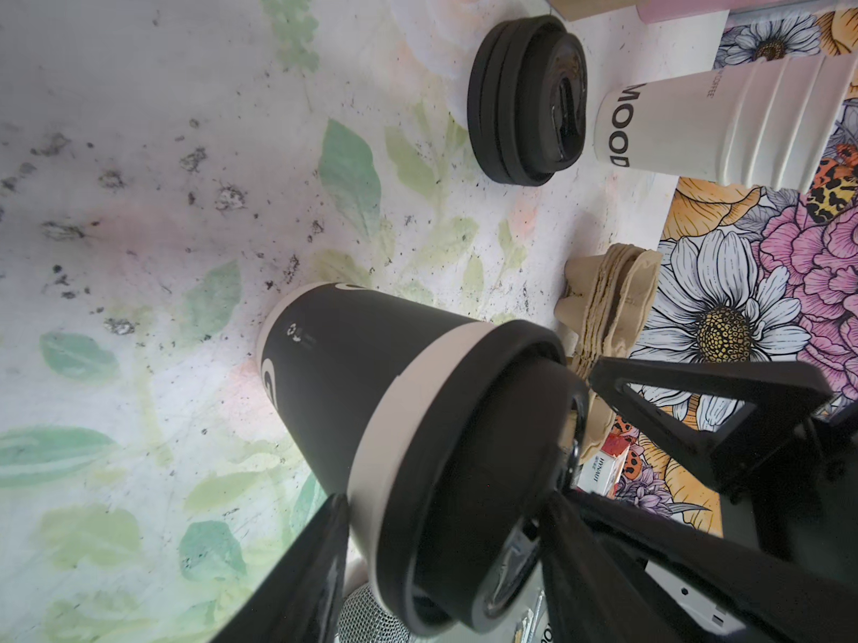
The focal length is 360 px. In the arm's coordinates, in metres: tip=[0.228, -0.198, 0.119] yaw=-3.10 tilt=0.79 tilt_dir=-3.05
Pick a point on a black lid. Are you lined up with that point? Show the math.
Black lid: at (474, 445)
Going straight down, the gripper lands at: (448, 515)
Error right in the picture ~ 0.004 m
Error up in the picture ~ 0.023 m
Picture right, in the arm's axes = (cos(yaw), sin(yaw)) = (cos(-3.10), sin(-3.10)) = (-0.999, -0.042)
Picture up, in the arm's axes = (-sin(yaw), cos(yaw)) = (0.042, -0.999)
Move = error right * picture right + error up * picture up = 0.004 * (-0.999, -0.042) + 0.023 * (0.042, -0.999) = (-0.003, -0.023) m
Target = tip + move = (0.228, -0.198) + (-0.003, -0.023) = (0.225, -0.221) m
Length of the move = sqrt((-0.003)**2 + (-0.023)**2) = 0.023 m
Lined up (within 0.02 m)? 0.023 >= 0.02, so no
